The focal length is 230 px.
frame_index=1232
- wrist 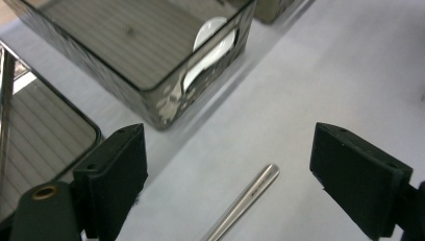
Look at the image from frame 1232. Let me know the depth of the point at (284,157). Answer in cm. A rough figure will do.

22 cm

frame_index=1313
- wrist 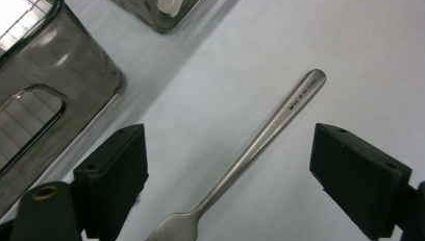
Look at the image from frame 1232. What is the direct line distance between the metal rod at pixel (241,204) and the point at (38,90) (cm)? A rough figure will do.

24 cm

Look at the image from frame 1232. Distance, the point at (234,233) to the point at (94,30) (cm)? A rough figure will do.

28 cm

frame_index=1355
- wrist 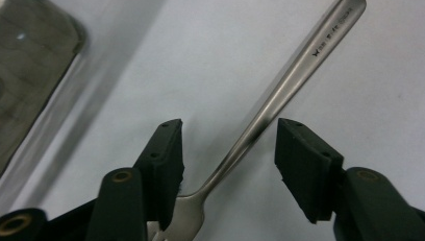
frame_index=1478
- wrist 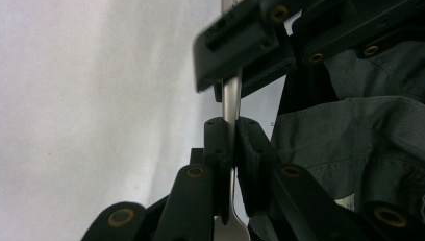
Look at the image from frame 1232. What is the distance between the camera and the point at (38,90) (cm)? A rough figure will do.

24 cm

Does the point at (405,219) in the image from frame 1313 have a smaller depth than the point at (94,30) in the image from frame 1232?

yes

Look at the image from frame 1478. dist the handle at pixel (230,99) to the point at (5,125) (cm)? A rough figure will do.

13 cm

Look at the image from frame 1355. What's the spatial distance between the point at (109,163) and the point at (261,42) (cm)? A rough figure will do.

10 cm

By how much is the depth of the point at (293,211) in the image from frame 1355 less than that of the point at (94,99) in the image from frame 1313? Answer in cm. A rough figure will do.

2 cm

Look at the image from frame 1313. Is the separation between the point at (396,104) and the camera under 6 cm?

no

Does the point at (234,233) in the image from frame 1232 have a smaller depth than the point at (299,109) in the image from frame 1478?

yes

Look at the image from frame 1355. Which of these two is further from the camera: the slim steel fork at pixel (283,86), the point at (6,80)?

the slim steel fork at pixel (283,86)

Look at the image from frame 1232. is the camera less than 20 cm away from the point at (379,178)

yes

